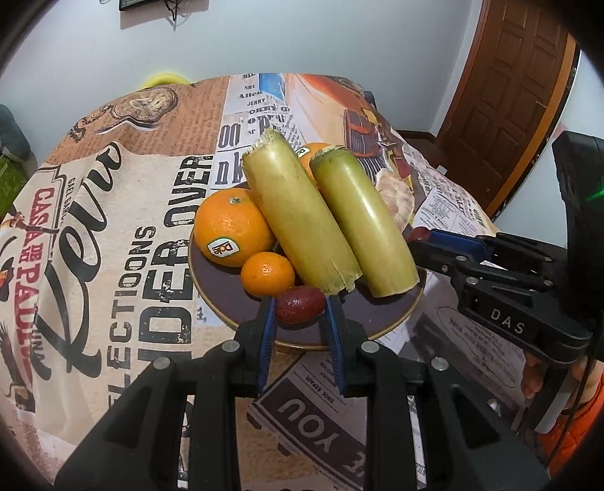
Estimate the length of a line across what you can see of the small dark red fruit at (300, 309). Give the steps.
Actual size: about 2.0 cm
Endpoints: (300, 286), (300, 323)
Size in pixels = 323 - 286 = 37 px
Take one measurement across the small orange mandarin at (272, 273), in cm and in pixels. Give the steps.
Actual size: about 3.4 cm
Endpoints: (240, 274), (294, 273)
Size in pixels = sqrt((294 - 240)^2 + (274 - 273)^2) = 54 px
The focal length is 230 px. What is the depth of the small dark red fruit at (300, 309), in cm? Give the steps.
Depth = focal length * actual size / size in pixels = 230 * 2.0 / 37 = 12.4 cm
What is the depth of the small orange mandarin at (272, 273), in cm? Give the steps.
Depth = focal length * actual size / size in pixels = 230 * 3.4 / 54 = 14.5 cm
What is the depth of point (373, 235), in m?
0.145
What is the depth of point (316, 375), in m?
0.132
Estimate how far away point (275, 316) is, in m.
0.113
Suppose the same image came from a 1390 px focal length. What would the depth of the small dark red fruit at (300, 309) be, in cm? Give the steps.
Depth = focal length * actual size / size in pixels = 1390 * 2.0 / 37 = 75.1 cm
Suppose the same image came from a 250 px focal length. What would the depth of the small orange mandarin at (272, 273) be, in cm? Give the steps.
Depth = focal length * actual size / size in pixels = 250 * 3.4 / 54 = 15.7 cm
